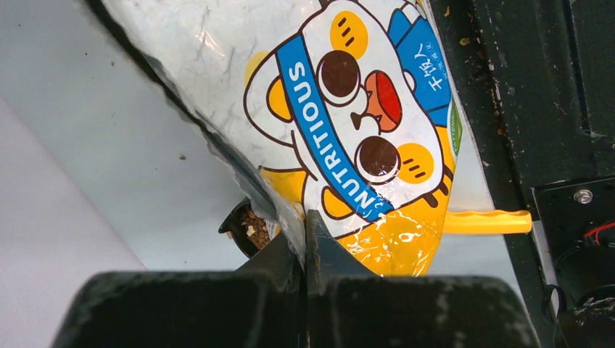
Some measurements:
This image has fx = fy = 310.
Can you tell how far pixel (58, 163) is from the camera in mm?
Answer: 615
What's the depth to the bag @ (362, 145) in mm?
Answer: 158
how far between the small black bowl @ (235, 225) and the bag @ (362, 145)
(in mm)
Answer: 322
